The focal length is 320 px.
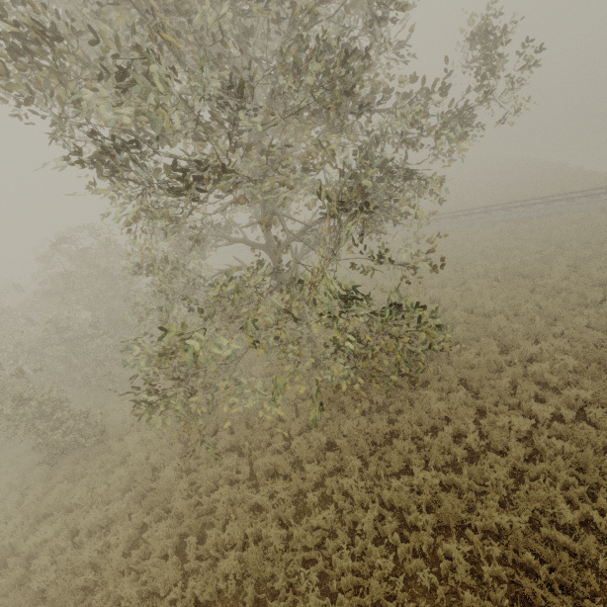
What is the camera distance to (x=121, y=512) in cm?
909

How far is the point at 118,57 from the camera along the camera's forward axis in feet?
11.6

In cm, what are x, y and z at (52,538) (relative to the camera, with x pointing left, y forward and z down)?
(682, 859, 639)

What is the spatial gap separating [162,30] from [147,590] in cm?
1048

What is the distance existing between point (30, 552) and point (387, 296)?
15.8 meters

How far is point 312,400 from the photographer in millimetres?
4688

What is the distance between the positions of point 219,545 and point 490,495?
637 cm

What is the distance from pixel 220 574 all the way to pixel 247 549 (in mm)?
757

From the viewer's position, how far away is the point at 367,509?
7672 millimetres

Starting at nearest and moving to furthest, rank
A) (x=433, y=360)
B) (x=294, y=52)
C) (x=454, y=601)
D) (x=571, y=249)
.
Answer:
(x=294, y=52)
(x=454, y=601)
(x=433, y=360)
(x=571, y=249)

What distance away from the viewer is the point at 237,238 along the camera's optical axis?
11079mm

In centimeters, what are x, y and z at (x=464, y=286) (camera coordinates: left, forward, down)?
(-803, 1583, -86)

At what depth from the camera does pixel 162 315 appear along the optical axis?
24.9 feet

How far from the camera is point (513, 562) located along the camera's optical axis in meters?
6.10

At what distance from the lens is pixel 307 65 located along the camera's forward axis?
4388mm

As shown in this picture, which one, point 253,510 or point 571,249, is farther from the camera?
point 571,249

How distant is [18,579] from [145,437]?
4.45 m

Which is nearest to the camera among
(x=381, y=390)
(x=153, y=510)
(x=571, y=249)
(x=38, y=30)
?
(x=38, y=30)

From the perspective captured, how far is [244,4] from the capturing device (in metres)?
4.89

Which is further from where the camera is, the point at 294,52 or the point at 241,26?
the point at 241,26

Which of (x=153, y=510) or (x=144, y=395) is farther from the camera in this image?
(x=153, y=510)

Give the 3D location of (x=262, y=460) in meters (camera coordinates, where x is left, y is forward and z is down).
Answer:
(1.16, 8.94, 4.43)
